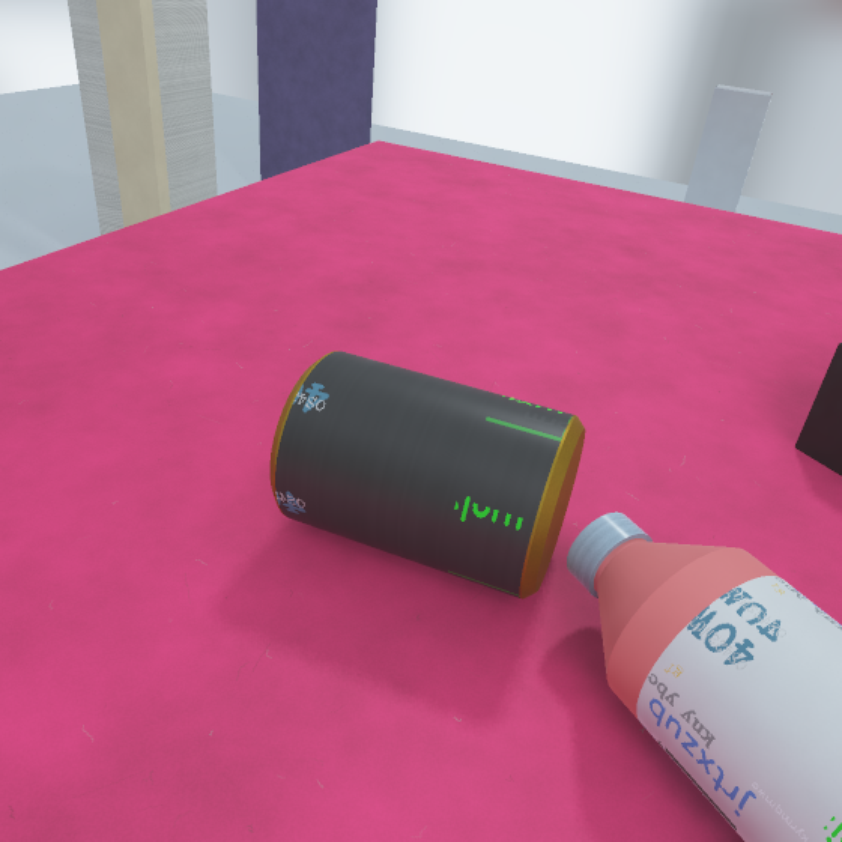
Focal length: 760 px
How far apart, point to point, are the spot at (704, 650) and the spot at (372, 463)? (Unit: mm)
126
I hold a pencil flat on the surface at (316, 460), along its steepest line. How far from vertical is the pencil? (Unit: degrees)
22
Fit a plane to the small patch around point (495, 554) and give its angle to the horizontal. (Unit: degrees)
89
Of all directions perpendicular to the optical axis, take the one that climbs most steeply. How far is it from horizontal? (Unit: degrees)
58
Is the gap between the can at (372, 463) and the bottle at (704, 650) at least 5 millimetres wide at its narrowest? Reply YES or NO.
YES
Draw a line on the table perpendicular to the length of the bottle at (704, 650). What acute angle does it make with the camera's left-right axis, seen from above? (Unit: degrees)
33
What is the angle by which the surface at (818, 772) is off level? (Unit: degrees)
50
